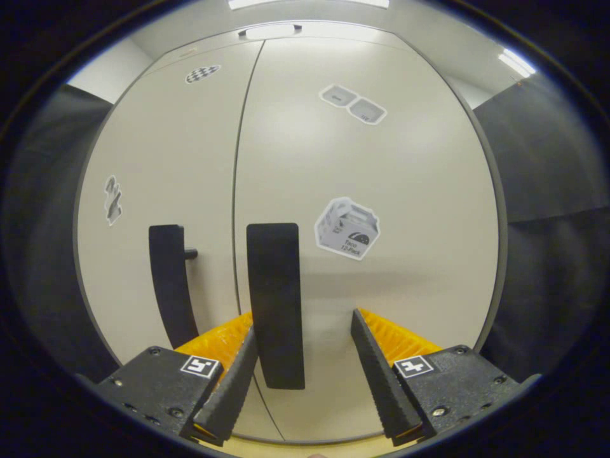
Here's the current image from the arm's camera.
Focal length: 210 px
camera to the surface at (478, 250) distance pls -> Around 14.6cm.
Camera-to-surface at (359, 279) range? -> Around 14.6cm.
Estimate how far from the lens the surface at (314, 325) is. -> Around 14.4cm.
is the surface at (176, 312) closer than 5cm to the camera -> No.
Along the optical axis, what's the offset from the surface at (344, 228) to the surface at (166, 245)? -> Around -4.7cm.
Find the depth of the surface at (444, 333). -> Around 14.0cm.
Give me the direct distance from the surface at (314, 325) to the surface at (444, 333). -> Around 13.5cm.
